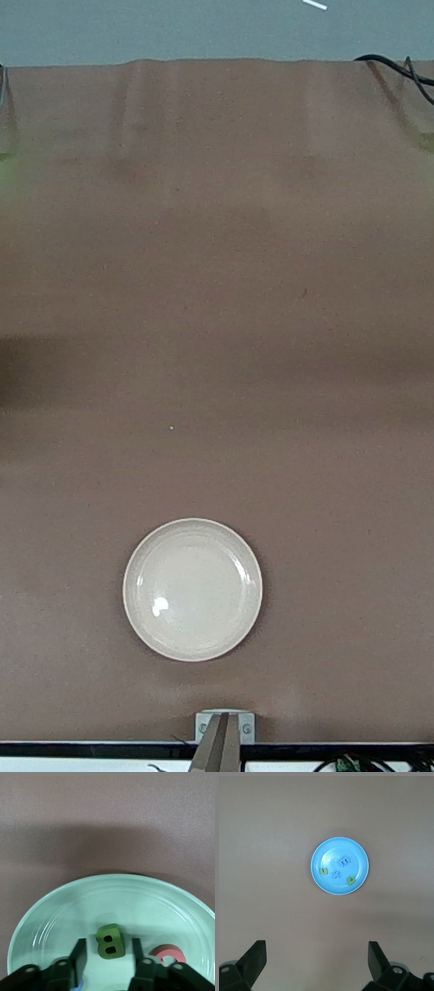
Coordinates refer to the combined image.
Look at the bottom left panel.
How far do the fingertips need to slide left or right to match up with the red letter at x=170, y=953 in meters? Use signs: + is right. +0.055
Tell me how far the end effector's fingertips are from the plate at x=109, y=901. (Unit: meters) 0.048
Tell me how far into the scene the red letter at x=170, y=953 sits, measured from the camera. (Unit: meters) 0.155
